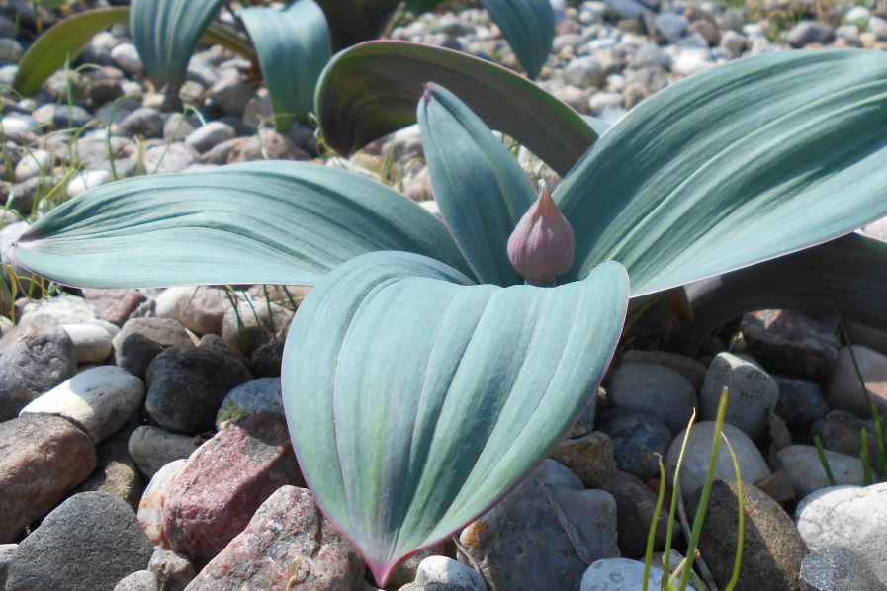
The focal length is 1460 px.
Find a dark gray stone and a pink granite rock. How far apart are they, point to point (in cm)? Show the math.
Dark gray stone: pixel (191, 387), depth ≈ 50.3 cm
Pink granite rock: pixel (226, 483), depth ≈ 45.7 cm
Offset in the image plane ≈ 3.4 cm
Depth offset = 50.3 - 45.7 = 4.6 cm
Distance = √(offset in the image plane² + depth offset²) = √(3.4² + 4.6²) = 5.7 cm
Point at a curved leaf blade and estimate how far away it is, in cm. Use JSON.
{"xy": [227, 227], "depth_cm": 46.9}
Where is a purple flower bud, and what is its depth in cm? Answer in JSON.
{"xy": [542, 242], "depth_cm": 44.9}
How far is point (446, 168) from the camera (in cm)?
49.0
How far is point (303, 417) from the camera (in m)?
0.380
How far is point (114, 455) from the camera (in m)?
0.500
